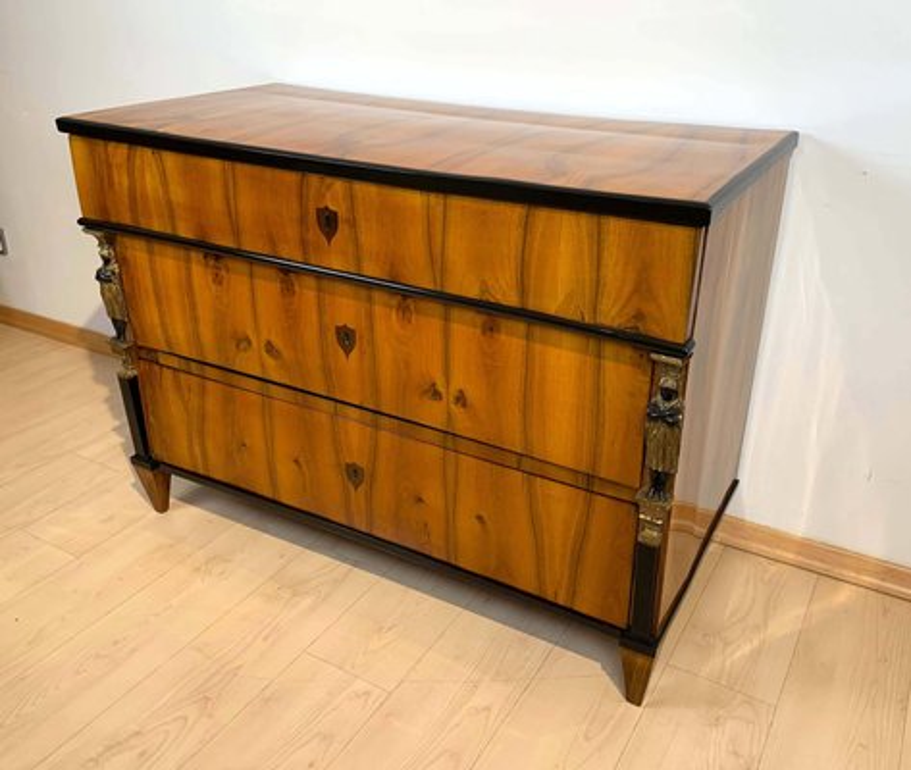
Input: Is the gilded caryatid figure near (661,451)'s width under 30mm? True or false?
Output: False
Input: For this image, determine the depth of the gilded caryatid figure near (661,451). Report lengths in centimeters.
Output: Roughly 211.7cm
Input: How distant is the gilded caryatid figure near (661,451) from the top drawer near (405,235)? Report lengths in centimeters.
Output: Roughly 54.3cm
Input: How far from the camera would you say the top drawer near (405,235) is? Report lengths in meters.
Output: Roughly 2.201m
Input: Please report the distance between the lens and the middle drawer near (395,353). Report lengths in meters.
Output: Roughly 2.327m
